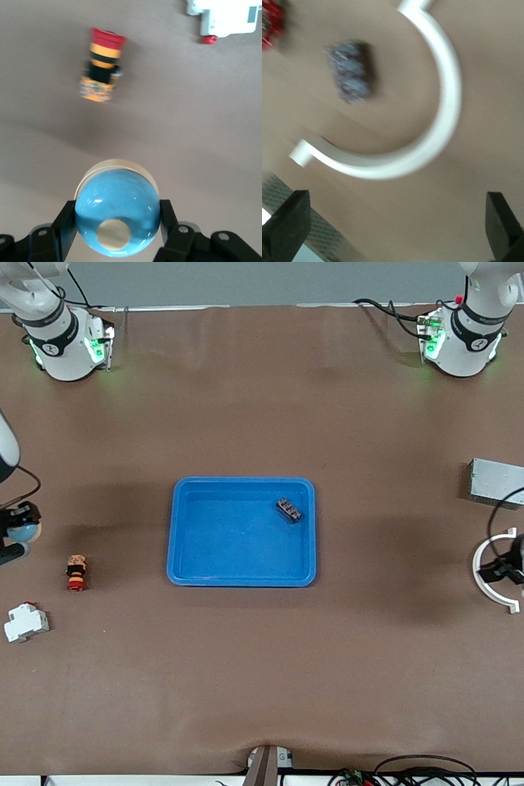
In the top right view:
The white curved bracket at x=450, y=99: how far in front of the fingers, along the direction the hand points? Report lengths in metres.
Looking down the gripper's axis, the fingertips are behind the white curved bracket at x=450, y=99 by 0.087 metres.
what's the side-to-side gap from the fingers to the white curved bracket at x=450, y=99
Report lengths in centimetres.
The left/right displacement of the white curved bracket at x=450, y=99 relative to the tool tip is 3.8 centimetres right.
